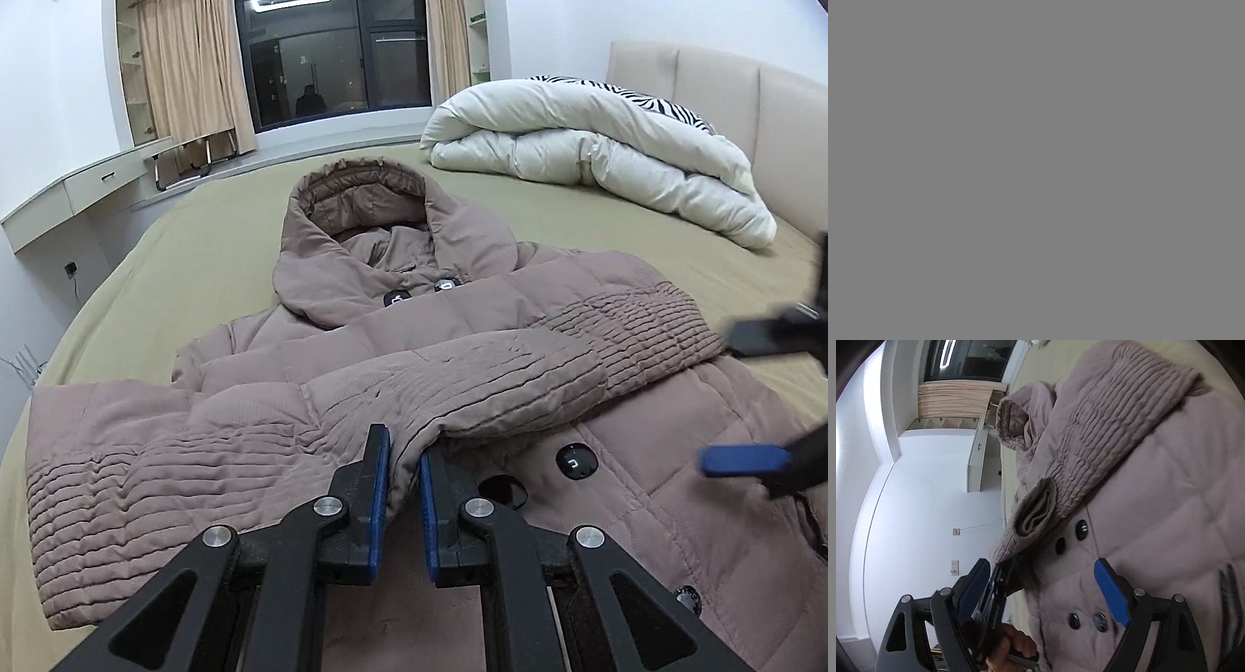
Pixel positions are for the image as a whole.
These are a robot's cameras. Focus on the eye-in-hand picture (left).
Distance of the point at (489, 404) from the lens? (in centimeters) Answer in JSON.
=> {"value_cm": 11.9}
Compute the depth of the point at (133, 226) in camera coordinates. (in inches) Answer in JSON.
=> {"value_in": 66.9}
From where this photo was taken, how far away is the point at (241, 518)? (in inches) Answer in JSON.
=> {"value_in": 4.2}
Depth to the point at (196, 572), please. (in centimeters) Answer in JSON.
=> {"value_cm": 4.8}
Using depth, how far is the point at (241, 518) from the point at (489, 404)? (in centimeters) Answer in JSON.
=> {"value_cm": 9.8}
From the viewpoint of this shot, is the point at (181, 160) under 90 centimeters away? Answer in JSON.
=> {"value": false}
